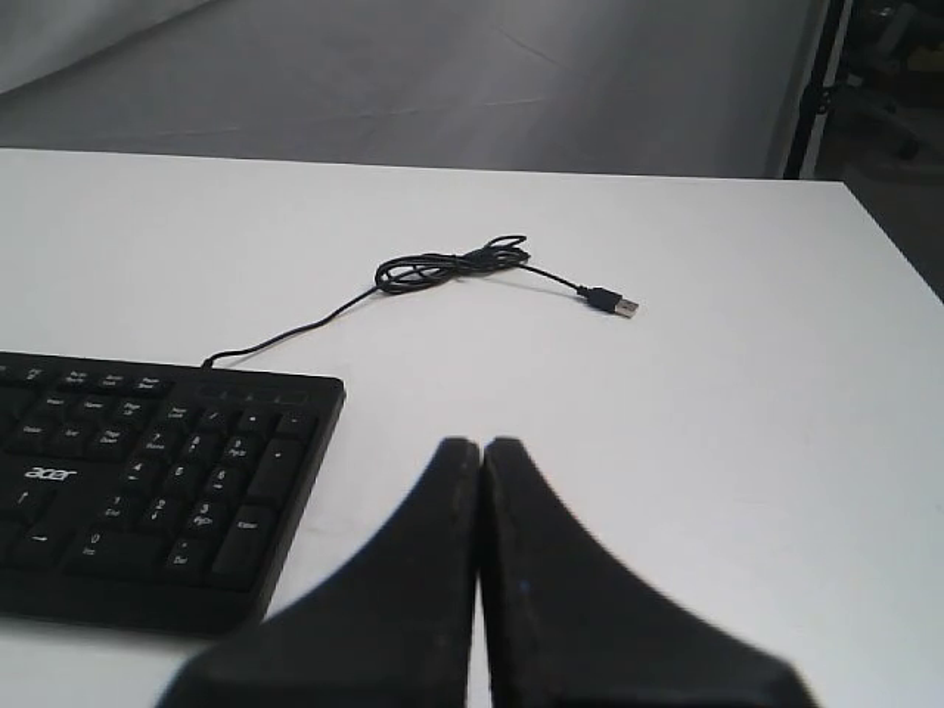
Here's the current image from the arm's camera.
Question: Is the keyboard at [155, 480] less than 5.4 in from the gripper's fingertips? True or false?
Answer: false

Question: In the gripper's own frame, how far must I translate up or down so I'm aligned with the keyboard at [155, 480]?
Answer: down: 4.2 in

